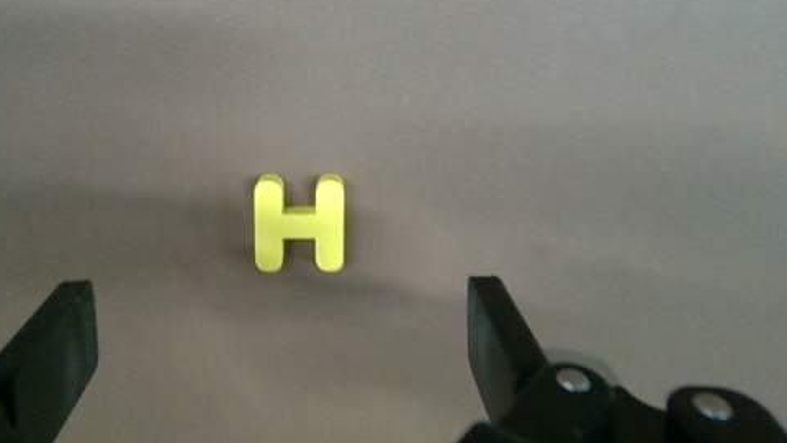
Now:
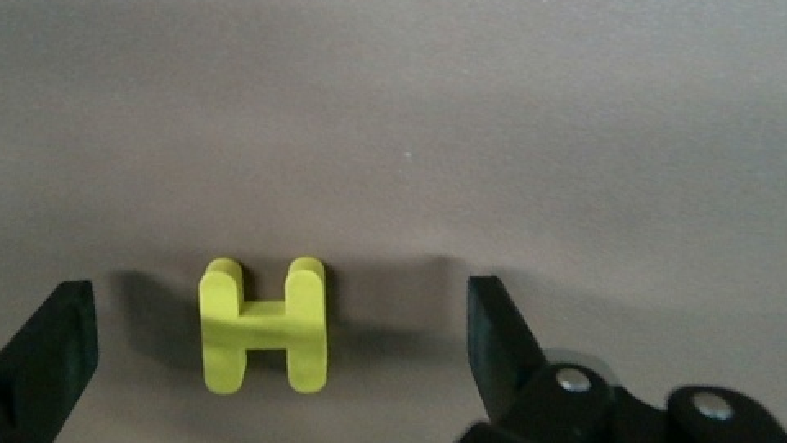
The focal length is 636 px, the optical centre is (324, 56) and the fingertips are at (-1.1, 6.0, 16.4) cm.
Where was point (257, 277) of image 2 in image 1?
[293, 188]
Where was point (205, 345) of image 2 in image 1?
[257, 233]
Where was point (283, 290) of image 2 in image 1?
[314, 197]
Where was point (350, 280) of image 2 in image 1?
[364, 190]
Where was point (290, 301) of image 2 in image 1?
[319, 205]
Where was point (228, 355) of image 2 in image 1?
[272, 242]
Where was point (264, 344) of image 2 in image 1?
[298, 234]
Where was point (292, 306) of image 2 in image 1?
[320, 209]
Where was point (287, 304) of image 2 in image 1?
[316, 208]
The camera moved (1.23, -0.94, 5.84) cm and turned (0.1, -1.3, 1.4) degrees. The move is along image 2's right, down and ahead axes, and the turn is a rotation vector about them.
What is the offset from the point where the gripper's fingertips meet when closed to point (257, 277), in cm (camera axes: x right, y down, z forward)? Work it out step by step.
Match in image 1: (293, 188)
Lens distortion: small
Corrected for the turn = (293, 188) rotated by (-0.1, 1.3, -1.4) degrees = (311, 190)
Parallax in y = 190 - 277 = -87 px
Pixels from centre = 190 - 56 = 134 px
Depth = (focal length · move down - pixels from centre · move ahead) / parallax = (636 · (-0.94) - 134 · 5.84) / (-87) = (-597.84 - 782.56) / (-87) = -1380.4 / (-87) = 15.9 cm
Right of the camera = (x - centre x) · depth / focal length = (257 - 324) · 15.9 / 636 = -1.7 cm
Down from the camera = (y - centre y) · depth / focal length = (277 - 56) · 15.9 / 636 = 5.5 cm
From the fingertips = (right, down, depth) - fingertips = (-1.7, 5.5, 15.9) - (-1.1, 6.0, 16.4) = (-0.6, -0.5, -0.5) cm
Between the fingers? yes
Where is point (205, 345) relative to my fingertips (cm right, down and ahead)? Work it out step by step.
Match in image 1: (257, 233)
Lens distortion: small
Corrected for the turn = (257, 233) rotated by (-0.1, 1.3, -1.4) degrees = (276, 235)
Parallax in y = 235 - 345 = -110 px
Pixels from centre = 235 - 56 = 179 px
Depth = (focal length · move down - pixels from centre · move ahead) / parallax = (636 · (-0.94) - 179 · 5.84) / (-110) = (-597.84 - 1045.36) / (-110) = -1643.2 / (-110) = 14.9 cm
Right of the camera = (x - centre x) · depth / focal length = (205 - 324) · 14.9 / 636 = -2.8 cm
Down from the camera = (y - centre y) · depth / focal length = (345 - 56) · 14.9 / 636 = 6.8 cm
From the fingertips = (right, down, depth) - fingertips = (-2.8, 6.8, 14.9) - (-1.1, 6.0, 16.4) = (-1.7, 0.8, -1.5) cm
Between the fingers? yes
